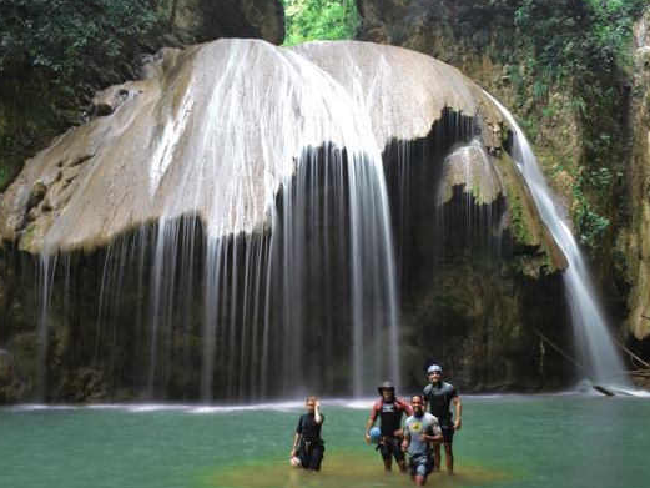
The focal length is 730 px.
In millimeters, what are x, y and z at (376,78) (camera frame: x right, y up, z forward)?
(1231, 3997, 17684)

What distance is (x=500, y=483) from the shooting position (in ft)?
23.2

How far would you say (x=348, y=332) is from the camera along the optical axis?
50.7ft

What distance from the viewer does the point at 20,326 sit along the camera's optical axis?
14.2 metres

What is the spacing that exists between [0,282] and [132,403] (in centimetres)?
361

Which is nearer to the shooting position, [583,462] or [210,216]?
[583,462]

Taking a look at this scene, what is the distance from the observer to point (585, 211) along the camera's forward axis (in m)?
18.6

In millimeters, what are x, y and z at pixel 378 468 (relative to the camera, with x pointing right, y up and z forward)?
(566, -2371, 7751)

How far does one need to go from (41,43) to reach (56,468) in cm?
1192

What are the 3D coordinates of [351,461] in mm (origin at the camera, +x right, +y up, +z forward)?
(293, -2434, 8226)

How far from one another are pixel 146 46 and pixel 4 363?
996 centimetres

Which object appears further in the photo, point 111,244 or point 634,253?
point 634,253

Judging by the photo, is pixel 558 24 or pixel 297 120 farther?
pixel 558 24

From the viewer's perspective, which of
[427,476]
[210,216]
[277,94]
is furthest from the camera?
[277,94]

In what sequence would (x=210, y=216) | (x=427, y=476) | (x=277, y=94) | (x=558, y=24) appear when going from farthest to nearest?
(x=558, y=24)
(x=277, y=94)
(x=210, y=216)
(x=427, y=476)

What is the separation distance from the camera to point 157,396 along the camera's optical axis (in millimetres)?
14329

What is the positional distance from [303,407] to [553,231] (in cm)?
811

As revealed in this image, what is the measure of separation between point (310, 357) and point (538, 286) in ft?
17.3

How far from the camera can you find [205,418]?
11761mm

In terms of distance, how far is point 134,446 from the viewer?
9.02 metres

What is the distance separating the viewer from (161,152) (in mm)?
15256

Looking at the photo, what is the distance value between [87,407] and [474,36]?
16227 mm

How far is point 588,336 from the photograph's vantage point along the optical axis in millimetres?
16856
